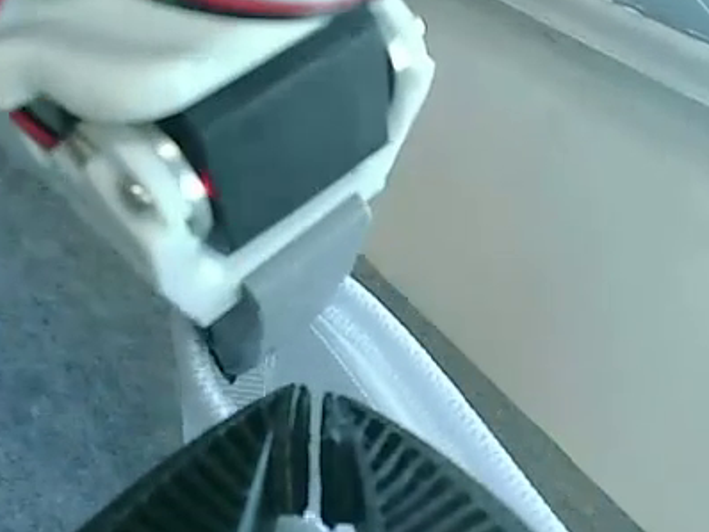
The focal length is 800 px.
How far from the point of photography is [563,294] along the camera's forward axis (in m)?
0.53

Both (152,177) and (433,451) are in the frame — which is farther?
(433,451)

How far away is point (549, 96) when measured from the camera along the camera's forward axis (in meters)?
0.53

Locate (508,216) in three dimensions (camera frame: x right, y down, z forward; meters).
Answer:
(0.109, -0.035, 0.564)

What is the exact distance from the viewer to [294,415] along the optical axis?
0.395 ft

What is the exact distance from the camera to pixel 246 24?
89 millimetres

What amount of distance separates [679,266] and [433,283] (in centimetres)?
20.3

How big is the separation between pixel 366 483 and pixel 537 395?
46.8cm

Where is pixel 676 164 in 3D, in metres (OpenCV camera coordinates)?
(0.187, -0.059, 0.463)

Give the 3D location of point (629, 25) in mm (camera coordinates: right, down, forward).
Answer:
(157, -137, 455)

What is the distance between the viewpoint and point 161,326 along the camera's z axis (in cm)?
47.2

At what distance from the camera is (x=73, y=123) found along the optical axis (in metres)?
0.09

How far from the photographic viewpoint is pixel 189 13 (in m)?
0.09

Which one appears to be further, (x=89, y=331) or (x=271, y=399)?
(x=89, y=331)

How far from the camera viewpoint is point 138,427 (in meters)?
0.39

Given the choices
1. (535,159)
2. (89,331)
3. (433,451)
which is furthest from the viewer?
(535,159)

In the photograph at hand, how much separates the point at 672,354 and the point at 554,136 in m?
0.16

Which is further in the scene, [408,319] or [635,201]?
[408,319]

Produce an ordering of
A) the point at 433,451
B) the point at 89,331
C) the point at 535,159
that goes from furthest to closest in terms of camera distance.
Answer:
1. the point at 535,159
2. the point at 89,331
3. the point at 433,451

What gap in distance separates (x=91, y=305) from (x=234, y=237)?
385 mm

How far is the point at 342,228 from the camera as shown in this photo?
122 mm

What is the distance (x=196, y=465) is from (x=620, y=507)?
46.4cm

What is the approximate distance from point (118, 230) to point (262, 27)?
2.9cm
